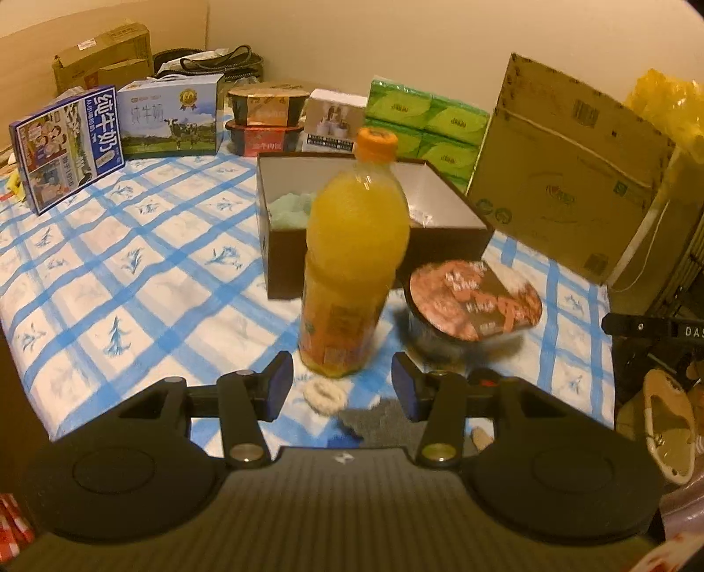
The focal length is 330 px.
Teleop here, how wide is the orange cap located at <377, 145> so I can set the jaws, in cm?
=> Just about 2.9 centimeters.
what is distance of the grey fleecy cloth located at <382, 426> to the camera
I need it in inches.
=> It's about 11.1 inches away.
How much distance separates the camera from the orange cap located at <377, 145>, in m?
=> 0.219 meters.
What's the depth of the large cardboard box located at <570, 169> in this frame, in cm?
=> 52.9 centimeters.
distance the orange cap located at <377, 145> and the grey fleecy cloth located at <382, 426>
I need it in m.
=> I'd say 0.240 meters.
